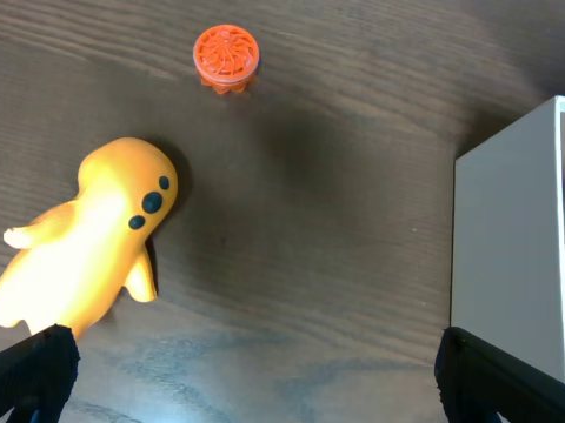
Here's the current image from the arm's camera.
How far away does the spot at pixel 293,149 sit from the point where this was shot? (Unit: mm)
309 mm
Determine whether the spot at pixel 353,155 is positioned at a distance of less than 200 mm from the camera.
no
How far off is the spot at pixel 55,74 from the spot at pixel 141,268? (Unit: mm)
182 mm
